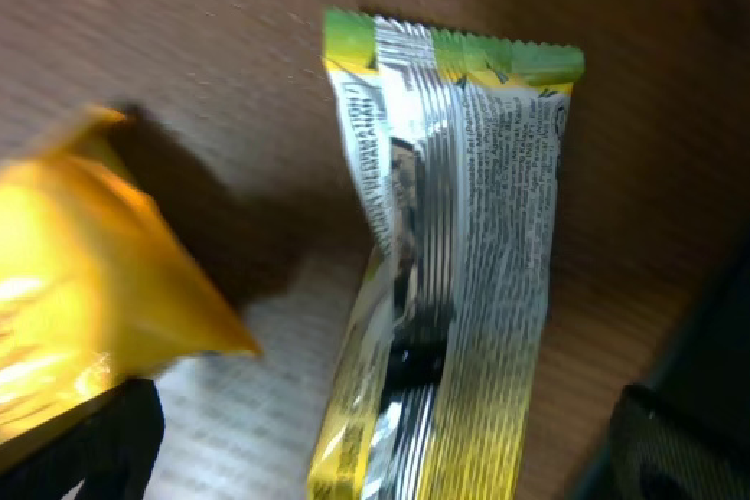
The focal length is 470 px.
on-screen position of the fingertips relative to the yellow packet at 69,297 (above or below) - Below.
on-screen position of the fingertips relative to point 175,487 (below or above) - Above.
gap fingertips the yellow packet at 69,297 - 61 mm.
